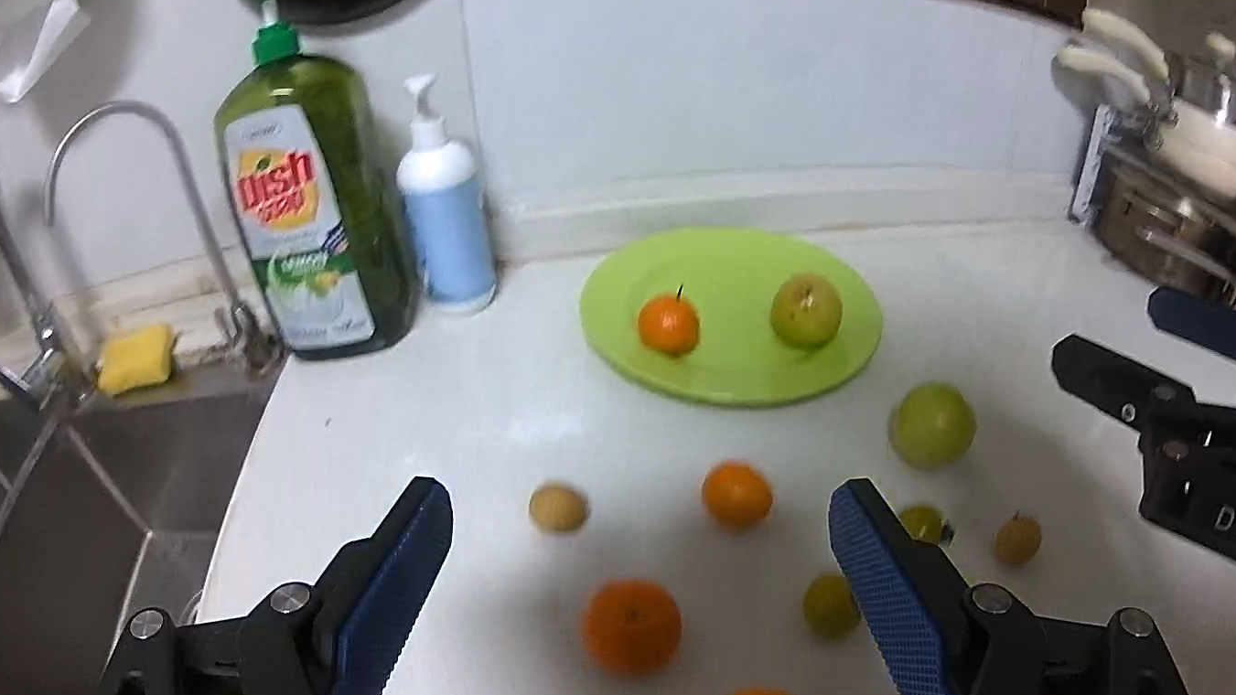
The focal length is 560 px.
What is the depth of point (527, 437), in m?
0.327
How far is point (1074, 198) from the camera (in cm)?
56.0
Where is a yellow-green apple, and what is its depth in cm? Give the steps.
Pixel: (806, 309)
Opposite edges: (789, 347), (824, 278)
Apparent size = sqrt((824 - 789)^2 + (347 - 278)^2) = 77 px
Actual size ≈ 5.2 cm
Depth = focal length * actual size / apparent size = 560 * 5.2 / 77 = 37.8 cm
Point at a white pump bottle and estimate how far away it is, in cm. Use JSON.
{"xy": [446, 208], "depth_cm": 37.2}
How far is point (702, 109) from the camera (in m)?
0.457
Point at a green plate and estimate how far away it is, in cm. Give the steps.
Pixel: (618, 282)
Opposite edges: (578, 308), (884, 325)
Apparent size = sqrt((884 - 578)^2 + (325 - 308)^2) = 306 px
Actual size ≈ 21.9 cm
Depth = focal length * actual size / apparent size = 560 * 21.9 / 306 = 40.1 cm
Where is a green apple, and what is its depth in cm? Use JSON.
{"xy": [931, 423], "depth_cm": 27.0}
